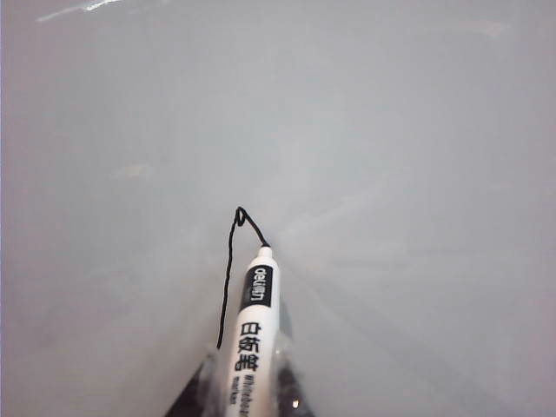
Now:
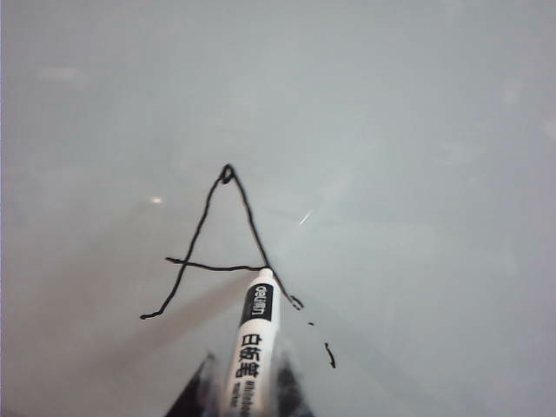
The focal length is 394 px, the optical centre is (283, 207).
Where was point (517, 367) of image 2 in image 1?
out of view
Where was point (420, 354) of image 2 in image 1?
[478, 374]
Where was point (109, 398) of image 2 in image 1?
out of view
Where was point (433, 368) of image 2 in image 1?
[499, 389]
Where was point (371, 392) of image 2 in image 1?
out of view
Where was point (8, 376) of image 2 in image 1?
out of view
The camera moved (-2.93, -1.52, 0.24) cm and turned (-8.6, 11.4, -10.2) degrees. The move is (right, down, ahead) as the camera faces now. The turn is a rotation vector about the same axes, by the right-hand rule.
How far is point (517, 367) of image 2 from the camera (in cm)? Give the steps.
Same point in image 1: out of view, so can't triangulate
Estimated depth ~ 18.3 cm
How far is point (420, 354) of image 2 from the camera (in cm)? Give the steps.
Same point in image 1: (478, 374)
Lens distortion: small
Without the rotation = (478, 374) rotated by (8.6, -11.4, 10.2) degrees = (358, 321)
Disparity in x = 358 - 420 = -62 px
Pixels from centre = 358 - 283 = 75 px
Depth = (focal length * move right - pixels from centre * move ahead) / disparity = (394 * (-2.93) - 75 * 0.24) / (-62) = (-1154.42 - 18) / (-62) = -1172.42 / (-62) = 18.9 cm
